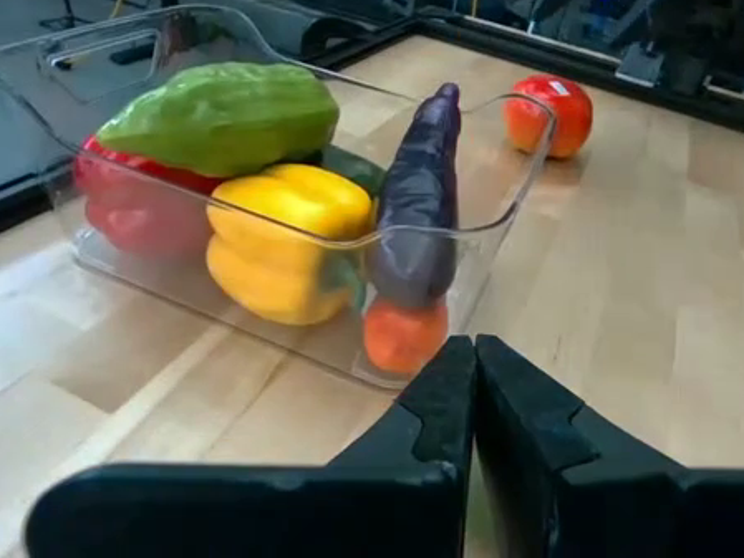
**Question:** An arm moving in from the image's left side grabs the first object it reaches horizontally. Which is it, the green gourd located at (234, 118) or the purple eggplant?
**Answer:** The green gourd.

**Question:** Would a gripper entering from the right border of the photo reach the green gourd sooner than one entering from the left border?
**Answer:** No.

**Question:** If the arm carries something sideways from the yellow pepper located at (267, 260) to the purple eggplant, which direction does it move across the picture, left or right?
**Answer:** Right.

